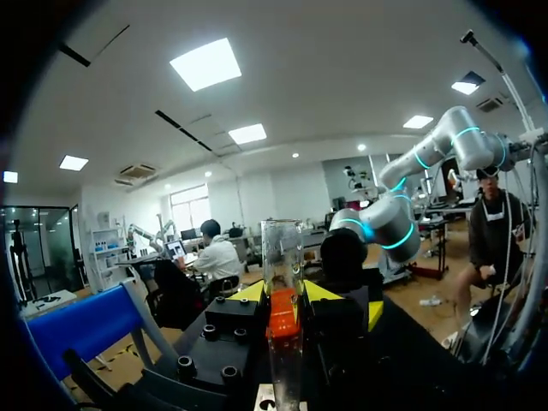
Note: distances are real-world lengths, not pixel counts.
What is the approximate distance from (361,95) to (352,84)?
0.368 m

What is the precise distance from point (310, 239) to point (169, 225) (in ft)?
8.358

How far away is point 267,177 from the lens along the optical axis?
529.2 centimetres

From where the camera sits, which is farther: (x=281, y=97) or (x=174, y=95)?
(x=281, y=97)

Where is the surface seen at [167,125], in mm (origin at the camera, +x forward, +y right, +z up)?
(2001, -1666, 1285)

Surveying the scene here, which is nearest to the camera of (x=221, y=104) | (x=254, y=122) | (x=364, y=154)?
(x=221, y=104)

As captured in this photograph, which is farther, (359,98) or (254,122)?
(254,122)

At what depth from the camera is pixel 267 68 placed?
1.495 m

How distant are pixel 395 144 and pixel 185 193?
660.0 cm

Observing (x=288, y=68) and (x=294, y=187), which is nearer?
(x=288, y=68)

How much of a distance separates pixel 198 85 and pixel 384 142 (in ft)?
14.919

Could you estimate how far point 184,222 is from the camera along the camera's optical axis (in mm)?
5261

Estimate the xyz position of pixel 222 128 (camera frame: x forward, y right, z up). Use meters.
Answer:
(2.607, -0.990, 1.408)

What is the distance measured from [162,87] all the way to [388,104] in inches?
130.49

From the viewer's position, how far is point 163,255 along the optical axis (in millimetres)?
2260

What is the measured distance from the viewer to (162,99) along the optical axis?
144.6 centimetres

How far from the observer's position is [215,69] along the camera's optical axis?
4.186ft

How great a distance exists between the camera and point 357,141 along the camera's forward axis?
394.9cm

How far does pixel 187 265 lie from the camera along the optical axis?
170.7 centimetres

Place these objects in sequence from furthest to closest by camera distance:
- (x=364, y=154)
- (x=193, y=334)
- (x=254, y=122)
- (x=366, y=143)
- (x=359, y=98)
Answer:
(x=364, y=154) > (x=366, y=143) > (x=254, y=122) > (x=359, y=98) > (x=193, y=334)

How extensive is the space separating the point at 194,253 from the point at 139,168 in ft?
8.012

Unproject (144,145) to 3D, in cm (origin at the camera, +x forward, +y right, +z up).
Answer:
(221.6, -231.5, 115.9)

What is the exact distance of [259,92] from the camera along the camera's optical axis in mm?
1923
